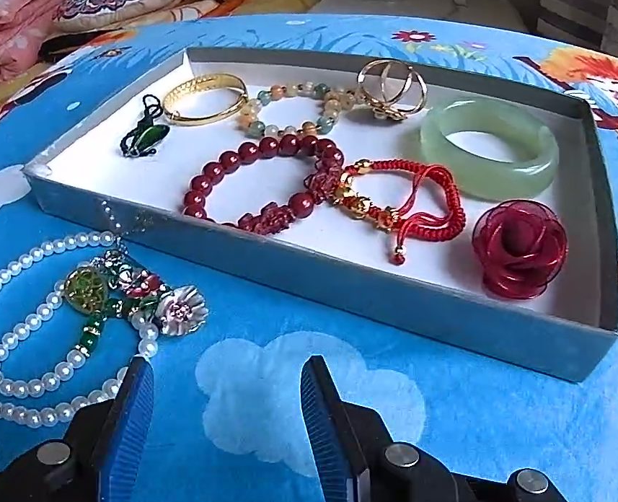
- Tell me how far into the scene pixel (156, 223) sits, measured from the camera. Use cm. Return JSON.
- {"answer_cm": 18.1}
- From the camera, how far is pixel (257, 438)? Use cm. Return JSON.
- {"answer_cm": 13.7}
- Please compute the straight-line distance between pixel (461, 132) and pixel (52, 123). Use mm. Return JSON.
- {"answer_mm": 320}
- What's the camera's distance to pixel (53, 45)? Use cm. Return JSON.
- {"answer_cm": 95.7}
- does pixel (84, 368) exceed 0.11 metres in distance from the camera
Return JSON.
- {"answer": true}
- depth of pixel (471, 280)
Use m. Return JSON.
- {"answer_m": 0.174}
